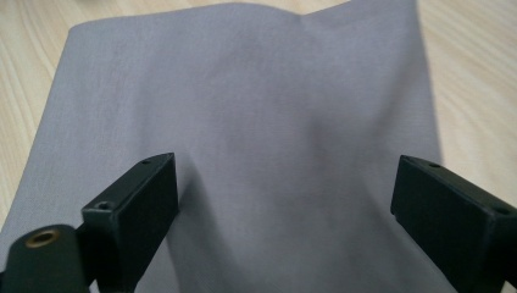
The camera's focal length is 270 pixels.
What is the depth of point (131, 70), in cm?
15.3
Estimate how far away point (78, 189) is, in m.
0.138
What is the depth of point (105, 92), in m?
0.156
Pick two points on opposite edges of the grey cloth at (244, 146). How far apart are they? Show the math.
Actual size ~ 21.7 cm
Endpoints: (33, 146), (437, 146)
Size in pixels = 437 - 33 = 404 px
